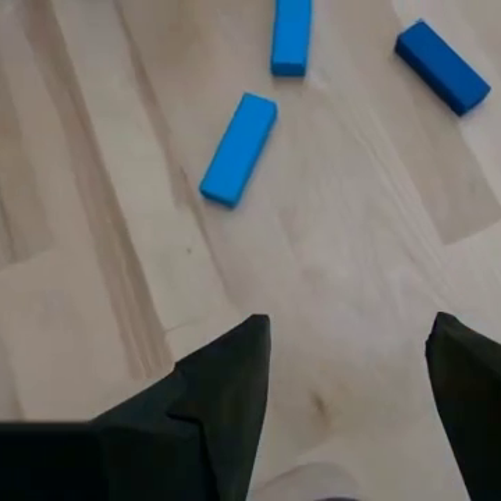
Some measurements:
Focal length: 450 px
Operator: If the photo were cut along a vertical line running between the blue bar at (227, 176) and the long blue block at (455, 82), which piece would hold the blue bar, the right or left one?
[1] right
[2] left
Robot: 2
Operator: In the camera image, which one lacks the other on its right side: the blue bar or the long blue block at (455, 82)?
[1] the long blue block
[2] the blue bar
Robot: 1
